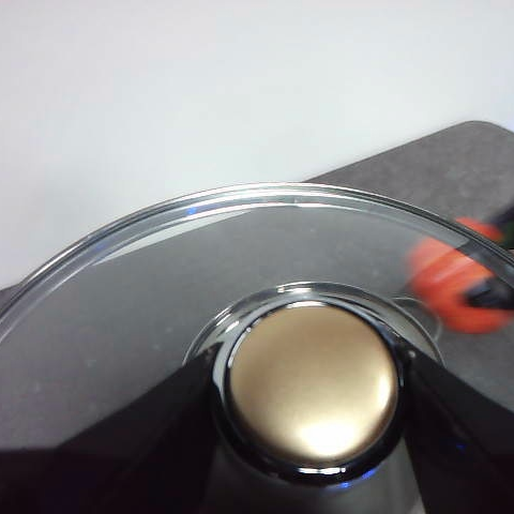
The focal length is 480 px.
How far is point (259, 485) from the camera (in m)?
0.108
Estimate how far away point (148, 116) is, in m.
0.702
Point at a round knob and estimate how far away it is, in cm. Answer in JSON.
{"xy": [313, 375], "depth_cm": 10.3}
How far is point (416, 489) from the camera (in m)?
0.135
